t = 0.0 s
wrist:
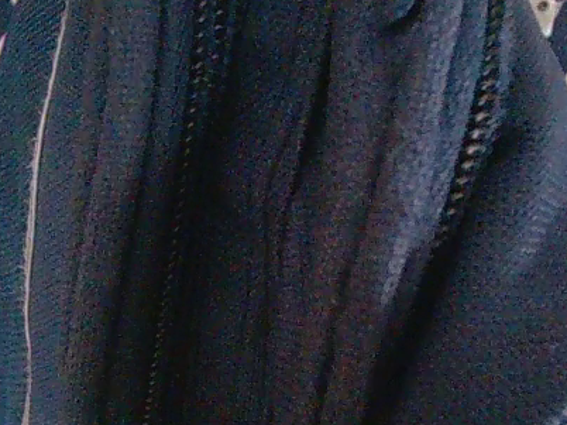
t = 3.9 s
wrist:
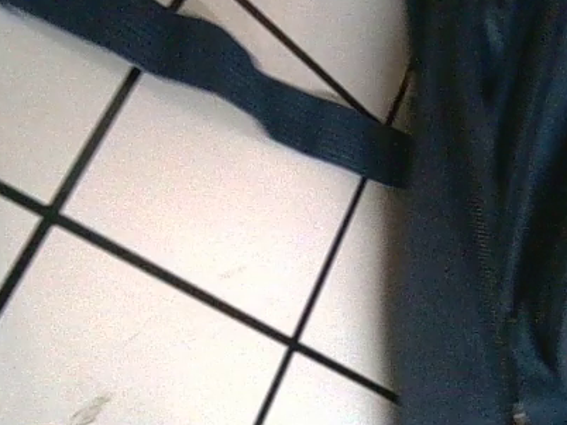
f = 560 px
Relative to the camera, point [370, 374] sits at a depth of 23.6 centimetres.
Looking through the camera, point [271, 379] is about 20.9 centimetres away.
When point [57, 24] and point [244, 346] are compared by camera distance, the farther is point [244, 346].
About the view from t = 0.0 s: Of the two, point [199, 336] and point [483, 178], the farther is point [199, 336].
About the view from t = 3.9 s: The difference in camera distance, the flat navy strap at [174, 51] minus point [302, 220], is -3.0 centimetres.
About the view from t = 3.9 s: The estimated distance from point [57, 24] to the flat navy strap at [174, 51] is 3.6 centimetres.
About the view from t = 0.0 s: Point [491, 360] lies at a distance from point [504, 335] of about 0.3 centimetres.
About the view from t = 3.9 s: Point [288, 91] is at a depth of 21.6 centimetres.
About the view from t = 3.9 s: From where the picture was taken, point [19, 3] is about 16.7 centimetres away.
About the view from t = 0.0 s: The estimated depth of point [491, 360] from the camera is 5.9 centimetres.
